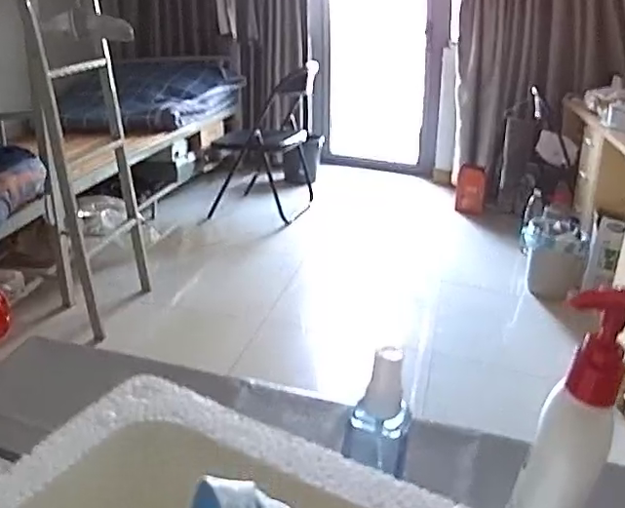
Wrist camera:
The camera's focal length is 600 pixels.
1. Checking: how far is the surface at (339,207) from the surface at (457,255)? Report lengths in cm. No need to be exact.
around 74 centimeters
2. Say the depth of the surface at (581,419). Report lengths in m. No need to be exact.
around 0.25 meters
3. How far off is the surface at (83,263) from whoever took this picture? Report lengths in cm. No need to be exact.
around 179 centimeters
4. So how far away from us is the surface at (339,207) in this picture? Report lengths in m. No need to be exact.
around 3.20 meters
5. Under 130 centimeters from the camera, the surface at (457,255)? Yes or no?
no
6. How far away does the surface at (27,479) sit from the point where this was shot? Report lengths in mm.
around 164 millimeters
